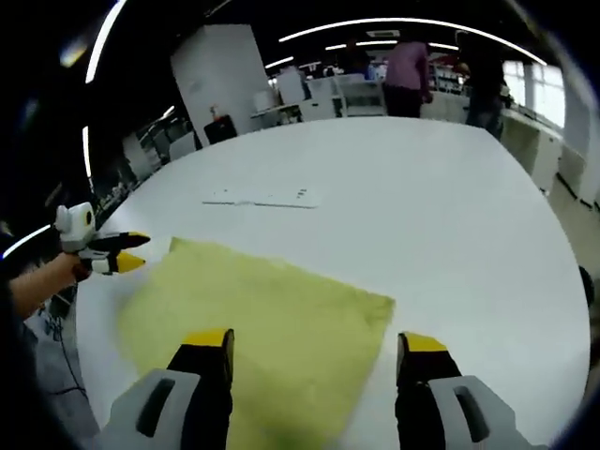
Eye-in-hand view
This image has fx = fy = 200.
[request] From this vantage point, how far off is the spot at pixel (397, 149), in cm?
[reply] About 38.0 centimetres
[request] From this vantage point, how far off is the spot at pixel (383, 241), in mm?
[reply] About 214 millimetres
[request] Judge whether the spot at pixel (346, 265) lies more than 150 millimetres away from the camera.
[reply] Yes
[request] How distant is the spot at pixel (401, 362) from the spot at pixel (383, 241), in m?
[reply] About 0.152 metres
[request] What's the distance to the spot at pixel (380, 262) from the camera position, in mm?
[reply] About 196 millimetres
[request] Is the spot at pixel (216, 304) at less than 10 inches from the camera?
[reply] Yes
